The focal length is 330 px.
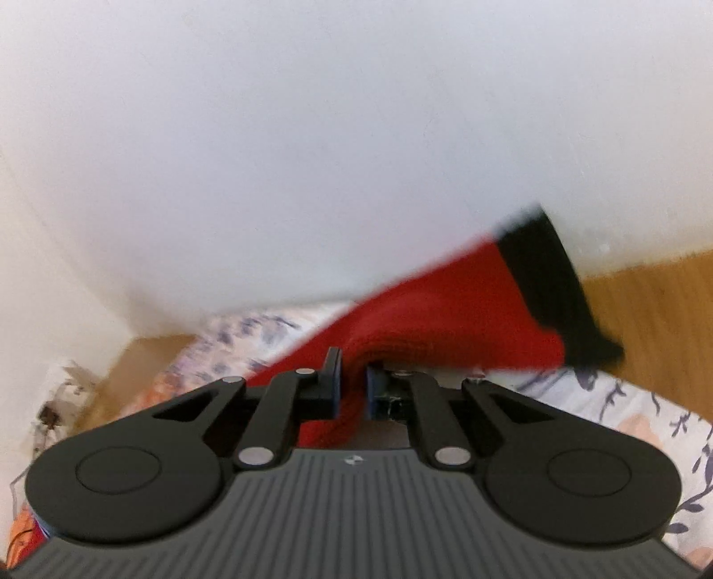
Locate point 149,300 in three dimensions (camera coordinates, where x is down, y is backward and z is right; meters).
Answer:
(0.035, -0.457, -0.333)

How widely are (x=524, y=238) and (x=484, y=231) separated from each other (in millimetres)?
29

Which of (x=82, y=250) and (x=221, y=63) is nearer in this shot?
(x=221, y=63)

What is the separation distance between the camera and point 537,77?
4.81 inches

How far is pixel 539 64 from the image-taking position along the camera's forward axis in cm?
11.7

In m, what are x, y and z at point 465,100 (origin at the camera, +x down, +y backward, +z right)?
(-0.091, -0.147, 0.055)

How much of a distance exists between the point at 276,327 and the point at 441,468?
0.25 m

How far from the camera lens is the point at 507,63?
0.12m

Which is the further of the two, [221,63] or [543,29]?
[221,63]

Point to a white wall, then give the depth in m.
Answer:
(311, 133), 0.189 m

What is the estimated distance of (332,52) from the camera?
0.15 meters

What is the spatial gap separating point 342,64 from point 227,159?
115 mm

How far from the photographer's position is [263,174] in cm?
22.2

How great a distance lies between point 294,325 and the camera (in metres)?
0.27

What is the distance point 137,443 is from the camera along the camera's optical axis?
51 mm

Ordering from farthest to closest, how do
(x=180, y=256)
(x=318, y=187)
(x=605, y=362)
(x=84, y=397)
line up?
(x=84, y=397), (x=180, y=256), (x=318, y=187), (x=605, y=362)

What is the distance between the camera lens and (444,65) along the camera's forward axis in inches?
5.37

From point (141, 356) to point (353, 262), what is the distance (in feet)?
1.76

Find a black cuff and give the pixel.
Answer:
(548, 276)
